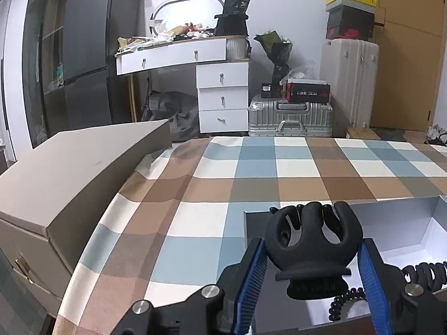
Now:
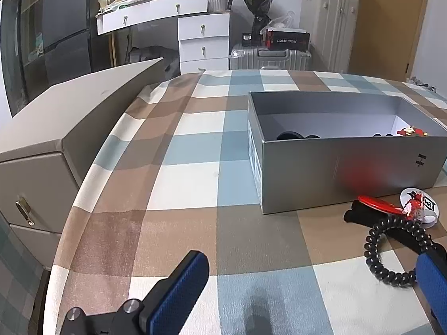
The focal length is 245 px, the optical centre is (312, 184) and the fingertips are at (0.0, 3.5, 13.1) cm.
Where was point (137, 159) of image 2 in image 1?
[125, 266]
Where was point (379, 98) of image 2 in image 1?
[411, 200]
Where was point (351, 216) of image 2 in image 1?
out of view
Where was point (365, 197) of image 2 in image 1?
out of view
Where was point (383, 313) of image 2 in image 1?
out of view
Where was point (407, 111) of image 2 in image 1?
[444, 211]
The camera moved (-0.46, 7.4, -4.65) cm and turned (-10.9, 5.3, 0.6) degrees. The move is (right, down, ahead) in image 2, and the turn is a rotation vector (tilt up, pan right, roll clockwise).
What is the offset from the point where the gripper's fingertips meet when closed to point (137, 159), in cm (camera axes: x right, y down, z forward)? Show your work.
In image 1: (125, 266)
Lens distortion: too large to triangulate
Estimated depth ~ 21.5 cm
Right of the camera ~ -18.9 cm
Down from the camera ~ -2.7 cm
Offset = (right, down, depth) - fingertips = (-18.9, -2.7, 21.5) - (0.0, 3.5, 13.1) = (-18.9, -6.2, 8.4) cm
Between the fingers? no
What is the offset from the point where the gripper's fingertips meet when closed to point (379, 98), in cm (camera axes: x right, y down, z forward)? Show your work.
In image 1: (411, 200)
Lens distortion: too large to triangulate
Estimated depth ~ 26.2 cm
Right of the camera ~ 7.7 cm
Down from the camera ~ -10.0 cm
Offset = (right, down, depth) - fingertips = (7.7, -10.0, 26.2) - (0.0, 3.5, 13.1) = (7.7, -13.5, 13.1) cm
Between the fingers? no
